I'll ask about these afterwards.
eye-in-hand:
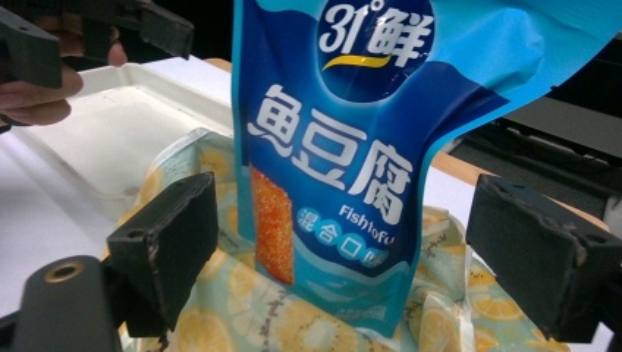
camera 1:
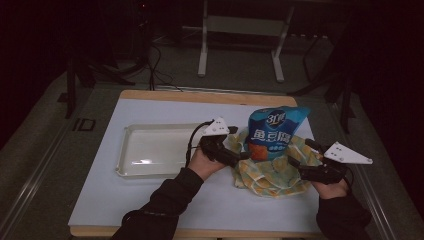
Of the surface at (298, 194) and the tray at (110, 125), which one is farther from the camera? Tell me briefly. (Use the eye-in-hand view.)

The tray at (110, 125) is more distant.

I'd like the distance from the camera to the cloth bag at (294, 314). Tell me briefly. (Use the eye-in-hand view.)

18.8 centimeters.

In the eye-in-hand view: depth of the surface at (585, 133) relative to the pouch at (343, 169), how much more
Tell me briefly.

The gap is 118.7 centimeters.

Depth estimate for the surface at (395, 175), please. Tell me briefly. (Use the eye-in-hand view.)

Roughly 15.2 centimeters from the viewpoint.

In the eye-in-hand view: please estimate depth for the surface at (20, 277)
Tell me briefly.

Somewhere near 25.1 centimeters.

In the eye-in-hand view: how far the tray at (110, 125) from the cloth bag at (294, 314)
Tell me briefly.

roughly 40.3 centimeters

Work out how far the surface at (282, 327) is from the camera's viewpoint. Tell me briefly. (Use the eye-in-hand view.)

About 18.4 centimeters.

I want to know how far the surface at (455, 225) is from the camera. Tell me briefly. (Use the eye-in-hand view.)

The camera is 25.8 centimeters from the surface at (455, 225).

